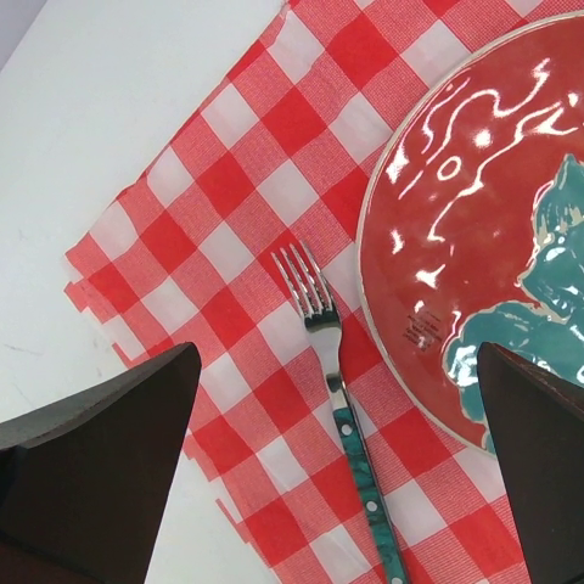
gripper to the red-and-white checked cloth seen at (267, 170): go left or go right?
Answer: I'm going with left.
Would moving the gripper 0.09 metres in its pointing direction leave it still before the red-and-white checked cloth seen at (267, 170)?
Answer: yes
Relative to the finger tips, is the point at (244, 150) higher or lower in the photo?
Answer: In the photo, the point at (244, 150) appears higher than the finger tips.
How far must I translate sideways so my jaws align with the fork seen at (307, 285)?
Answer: About 1.9 centimetres left.
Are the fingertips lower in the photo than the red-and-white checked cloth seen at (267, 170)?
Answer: Yes.
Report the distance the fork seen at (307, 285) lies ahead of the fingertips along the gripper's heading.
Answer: Still 10.7 centimetres.
